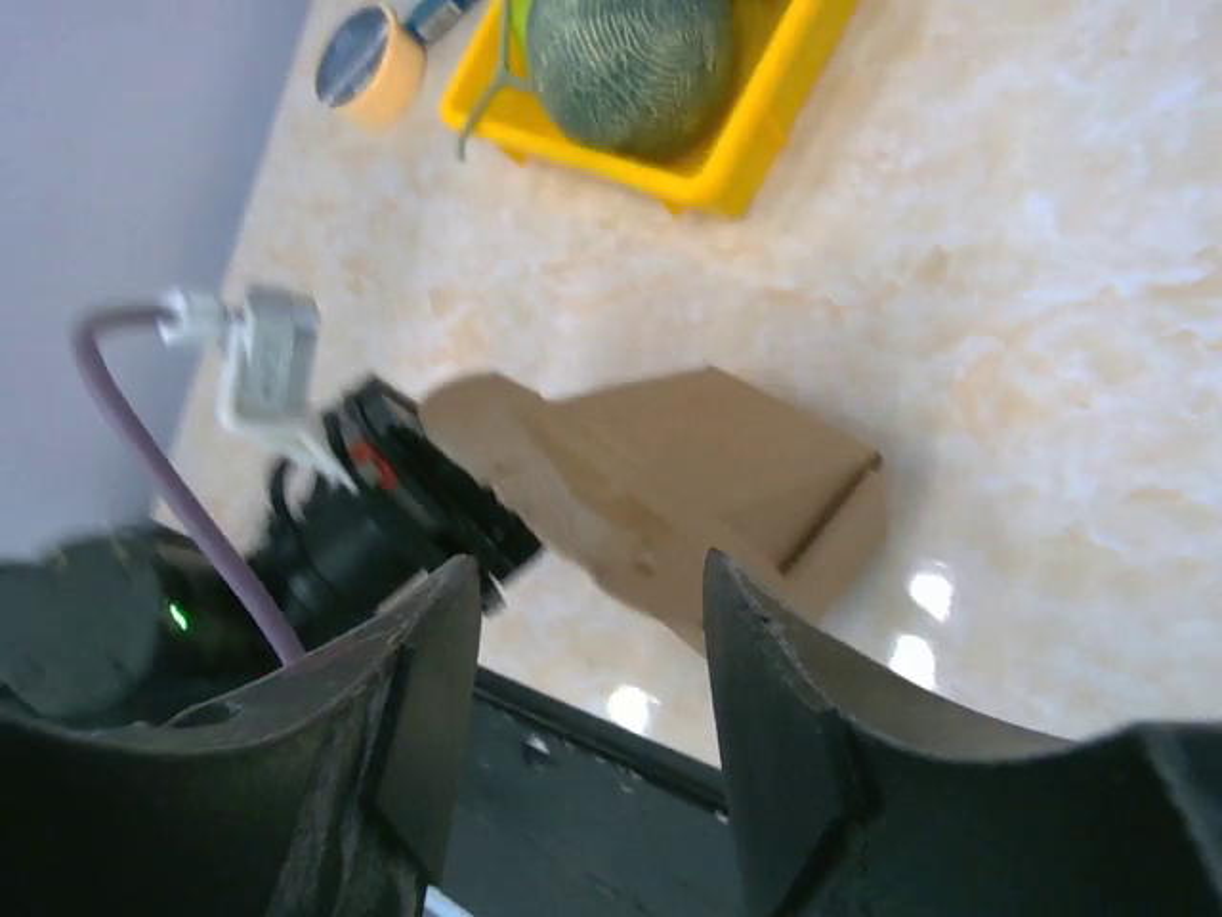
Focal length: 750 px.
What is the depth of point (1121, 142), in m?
0.346
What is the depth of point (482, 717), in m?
0.467
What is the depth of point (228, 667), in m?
0.256
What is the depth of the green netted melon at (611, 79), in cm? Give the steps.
Actual span ~ 11.1 cm
Endpoints: (531, 79), (730, 79)
Apparent span = 730 - 531 = 199 px
Depth = focal length * actual span / apparent span = 750 * 11.1 / 199 = 41.8 cm
